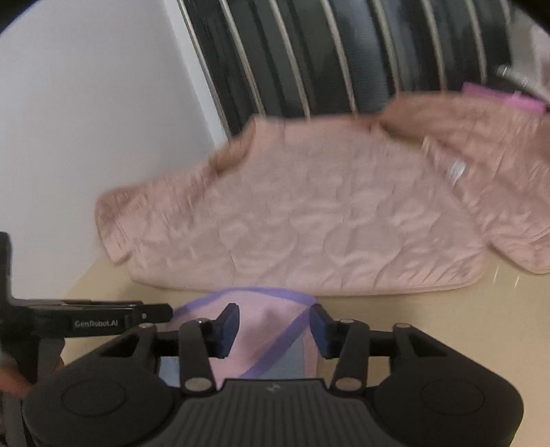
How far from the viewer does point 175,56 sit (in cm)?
65.0

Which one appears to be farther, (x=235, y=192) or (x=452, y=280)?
(x=235, y=192)

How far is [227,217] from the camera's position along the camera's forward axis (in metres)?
0.404

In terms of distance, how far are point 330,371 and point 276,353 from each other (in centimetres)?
4.7

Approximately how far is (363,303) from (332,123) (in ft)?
1.797

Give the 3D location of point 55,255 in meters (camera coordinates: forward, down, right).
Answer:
(0.396, 0.014, -0.468)

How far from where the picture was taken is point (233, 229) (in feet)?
1.216

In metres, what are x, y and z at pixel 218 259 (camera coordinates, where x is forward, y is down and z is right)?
(0.323, 0.013, -0.072)

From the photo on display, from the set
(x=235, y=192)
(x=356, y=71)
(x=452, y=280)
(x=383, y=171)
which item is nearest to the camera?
(x=452, y=280)

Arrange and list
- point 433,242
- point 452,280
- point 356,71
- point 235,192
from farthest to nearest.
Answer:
point 356,71 > point 235,192 > point 433,242 > point 452,280

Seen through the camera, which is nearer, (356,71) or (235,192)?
(235,192)

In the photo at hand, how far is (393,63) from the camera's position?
18.45 inches

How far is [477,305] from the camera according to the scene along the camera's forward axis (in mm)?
172

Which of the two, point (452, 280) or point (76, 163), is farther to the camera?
point (76, 163)

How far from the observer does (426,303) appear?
197 millimetres

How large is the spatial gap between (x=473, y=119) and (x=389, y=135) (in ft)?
0.726

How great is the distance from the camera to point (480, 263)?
7.54 inches

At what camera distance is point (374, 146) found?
482 millimetres

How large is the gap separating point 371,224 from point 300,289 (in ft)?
0.401

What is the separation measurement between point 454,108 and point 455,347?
0.434m

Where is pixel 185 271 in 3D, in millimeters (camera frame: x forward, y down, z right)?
(324, 29, -119)

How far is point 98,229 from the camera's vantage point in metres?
0.493

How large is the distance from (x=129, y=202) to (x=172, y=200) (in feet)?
0.636
